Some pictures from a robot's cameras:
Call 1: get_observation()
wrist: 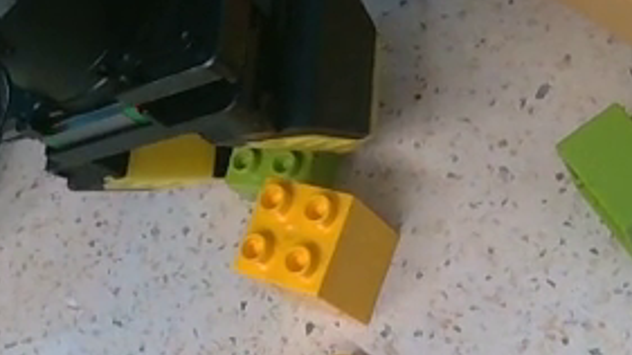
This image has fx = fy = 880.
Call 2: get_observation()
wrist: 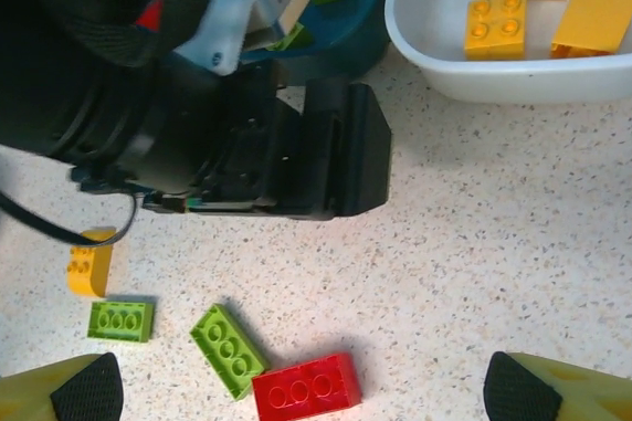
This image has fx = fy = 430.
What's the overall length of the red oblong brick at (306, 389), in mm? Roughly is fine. Around 68 mm.
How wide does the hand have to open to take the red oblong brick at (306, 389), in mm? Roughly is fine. Around 31 mm.
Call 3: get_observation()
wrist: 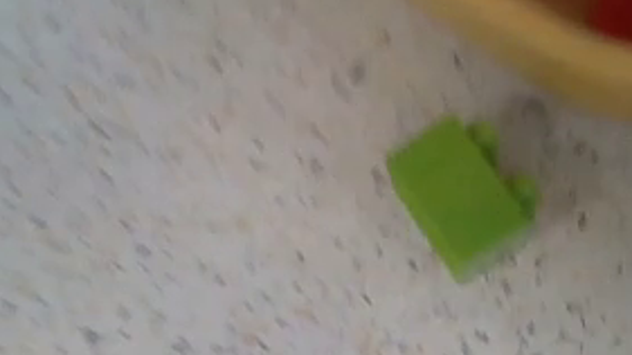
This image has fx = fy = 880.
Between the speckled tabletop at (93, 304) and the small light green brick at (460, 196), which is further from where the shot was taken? The speckled tabletop.
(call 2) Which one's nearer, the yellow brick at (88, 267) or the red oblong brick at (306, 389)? The red oblong brick.
